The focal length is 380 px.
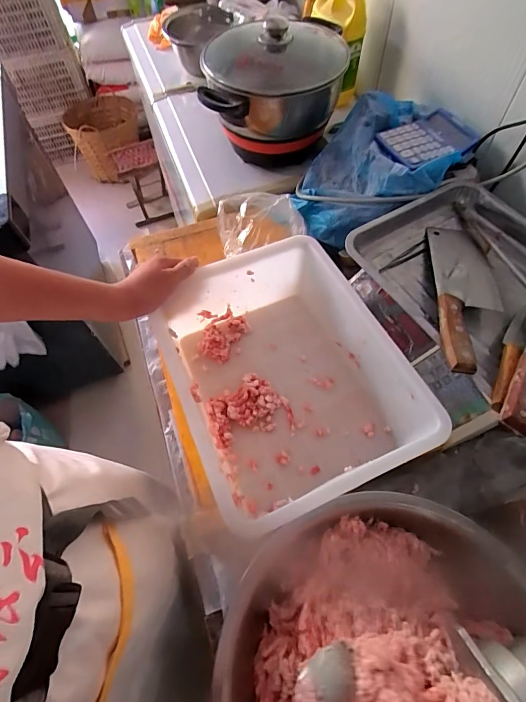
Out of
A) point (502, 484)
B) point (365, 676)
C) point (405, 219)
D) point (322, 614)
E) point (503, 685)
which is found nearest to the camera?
point (503, 685)

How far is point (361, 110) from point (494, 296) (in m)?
0.434

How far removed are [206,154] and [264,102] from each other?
0.606 metres

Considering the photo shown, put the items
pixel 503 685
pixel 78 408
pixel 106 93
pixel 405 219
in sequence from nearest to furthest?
1. pixel 503 685
2. pixel 405 219
3. pixel 78 408
4. pixel 106 93

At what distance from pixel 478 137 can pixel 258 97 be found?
0.400 meters

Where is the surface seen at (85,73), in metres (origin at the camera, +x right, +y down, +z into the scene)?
(-0.949, -1.478, 2.013)

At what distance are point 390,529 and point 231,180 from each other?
3.969ft

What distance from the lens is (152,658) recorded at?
463 mm

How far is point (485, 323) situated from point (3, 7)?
230.1 cm

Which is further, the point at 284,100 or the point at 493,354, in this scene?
the point at 284,100

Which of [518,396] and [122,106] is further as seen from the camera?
[122,106]

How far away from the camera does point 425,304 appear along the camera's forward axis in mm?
589

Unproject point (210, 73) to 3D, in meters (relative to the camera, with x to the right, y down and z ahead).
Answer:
(-0.098, -0.521, 0.710)

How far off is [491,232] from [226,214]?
485mm

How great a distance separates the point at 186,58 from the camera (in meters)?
1.038

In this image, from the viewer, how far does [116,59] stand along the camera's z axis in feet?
5.974

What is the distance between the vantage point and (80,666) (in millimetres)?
298

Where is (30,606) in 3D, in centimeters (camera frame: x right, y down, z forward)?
(-15.1, 16.6, 24.5)

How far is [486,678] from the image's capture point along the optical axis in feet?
0.793

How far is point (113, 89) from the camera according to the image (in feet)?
6.728

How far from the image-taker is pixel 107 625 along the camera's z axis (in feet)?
1.064

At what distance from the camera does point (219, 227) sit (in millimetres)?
746

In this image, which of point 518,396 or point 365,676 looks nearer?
point 365,676
